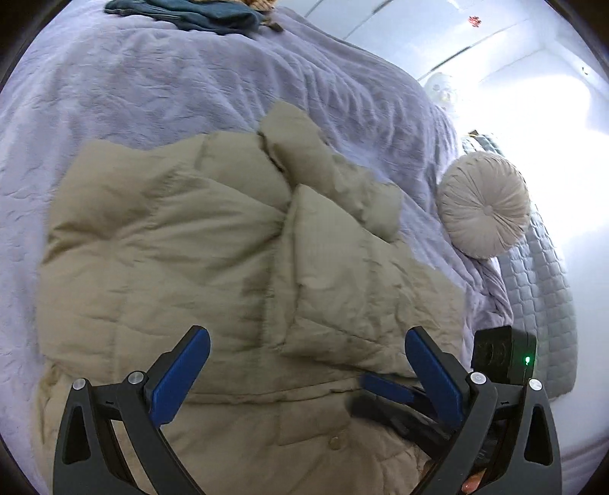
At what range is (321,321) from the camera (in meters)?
0.152

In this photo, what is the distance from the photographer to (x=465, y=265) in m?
0.687

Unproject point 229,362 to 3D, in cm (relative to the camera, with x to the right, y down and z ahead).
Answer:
(-5.1, 6.9, 14.1)

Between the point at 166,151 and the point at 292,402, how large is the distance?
0.222m

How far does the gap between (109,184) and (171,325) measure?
0.353ft

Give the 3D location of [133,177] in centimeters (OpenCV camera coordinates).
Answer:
(-12.2, -5.8, 12.7)

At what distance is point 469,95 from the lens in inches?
46.46

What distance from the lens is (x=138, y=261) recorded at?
0.118 metres

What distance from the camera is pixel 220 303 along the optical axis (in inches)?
5.79

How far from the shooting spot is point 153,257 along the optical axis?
12.4 centimetres

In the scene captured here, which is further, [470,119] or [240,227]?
[470,119]

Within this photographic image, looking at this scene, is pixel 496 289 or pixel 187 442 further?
pixel 496 289

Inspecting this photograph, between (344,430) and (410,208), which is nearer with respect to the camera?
(344,430)

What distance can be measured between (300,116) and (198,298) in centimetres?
18.5

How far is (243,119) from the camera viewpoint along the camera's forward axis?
9.17 inches

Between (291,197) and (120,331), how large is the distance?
0.166m

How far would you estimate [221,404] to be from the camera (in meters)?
0.128

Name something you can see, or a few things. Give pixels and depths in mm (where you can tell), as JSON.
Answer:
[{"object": "round pleated cushion", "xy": [483, 205], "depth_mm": 581}, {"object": "lavender bedspread", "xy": [152, 88], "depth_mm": 163}, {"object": "grey quilted cover", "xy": [540, 289]}, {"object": "beige puffer jacket", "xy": [182, 259], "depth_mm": 136}]
